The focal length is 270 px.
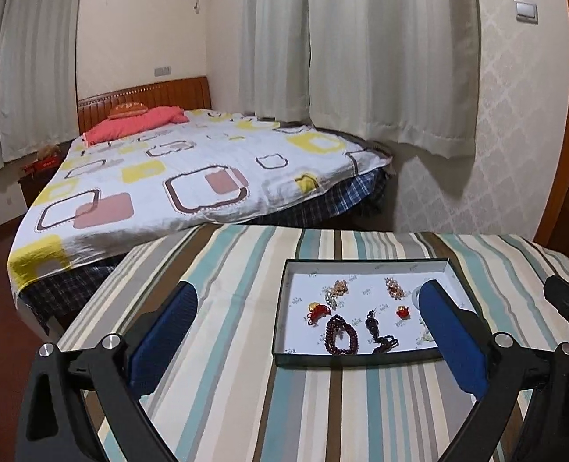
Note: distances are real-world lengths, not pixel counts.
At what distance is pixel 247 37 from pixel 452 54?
54.83 inches

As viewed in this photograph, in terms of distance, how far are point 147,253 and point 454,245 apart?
2.440ft

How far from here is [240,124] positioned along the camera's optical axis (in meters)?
1.644

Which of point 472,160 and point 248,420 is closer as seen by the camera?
point 248,420

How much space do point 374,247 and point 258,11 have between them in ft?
5.312

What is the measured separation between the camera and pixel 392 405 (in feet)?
0.913

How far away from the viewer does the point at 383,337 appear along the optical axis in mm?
368

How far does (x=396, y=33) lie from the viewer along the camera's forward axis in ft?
2.585

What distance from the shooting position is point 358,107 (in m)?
1.040

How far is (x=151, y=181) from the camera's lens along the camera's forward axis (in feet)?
2.712

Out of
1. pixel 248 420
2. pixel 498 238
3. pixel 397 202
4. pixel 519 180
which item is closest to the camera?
pixel 248 420

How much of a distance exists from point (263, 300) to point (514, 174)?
94.0 centimetres

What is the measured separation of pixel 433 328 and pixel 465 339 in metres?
0.025

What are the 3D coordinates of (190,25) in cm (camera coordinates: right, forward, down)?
(-104.4, 206.5, -207.2)

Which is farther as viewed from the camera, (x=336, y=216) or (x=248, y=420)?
(x=336, y=216)

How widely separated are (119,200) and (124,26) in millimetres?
2312

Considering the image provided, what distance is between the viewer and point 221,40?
2040mm

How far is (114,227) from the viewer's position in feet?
1.997

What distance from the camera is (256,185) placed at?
88.4 centimetres

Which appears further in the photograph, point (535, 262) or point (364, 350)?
point (535, 262)

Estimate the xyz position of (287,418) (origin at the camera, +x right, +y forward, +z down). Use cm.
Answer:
(-0.2, 28.0, 23.6)

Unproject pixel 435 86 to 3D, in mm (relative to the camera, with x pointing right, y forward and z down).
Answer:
(522, 736, -500)

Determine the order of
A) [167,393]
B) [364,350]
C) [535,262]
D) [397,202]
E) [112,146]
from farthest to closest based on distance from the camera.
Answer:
1. [112,146]
2. [397,202]
3. [535,262]
4. [364,350]
5. [167,393]
